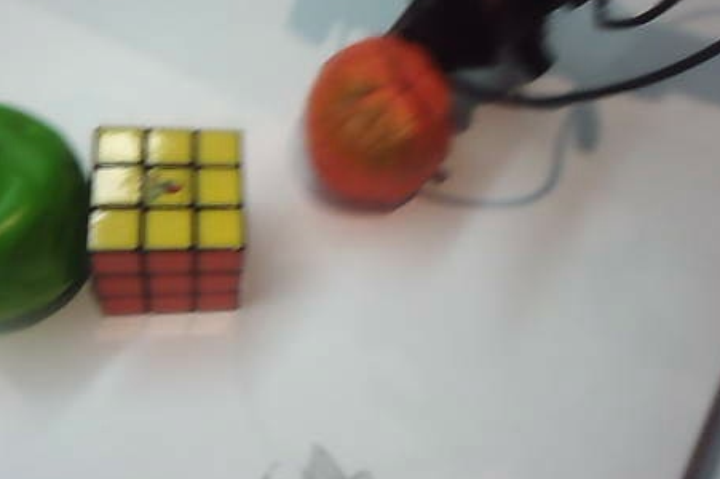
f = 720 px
Figure out whether the orange fruit or the cube at x=168, y=233 is nearer the camera.
[a] the cube
[b] the orange fruit

[a]

Planning a pinch grasp: is the cube at x=168, y=233 narrower than the 4 in finger gap?
[a] No
[b] Yes

[b]

Could you tell me whether the orange fruit would fit into a gap 5 in wide?
[a] No
[b] Yes

[b]

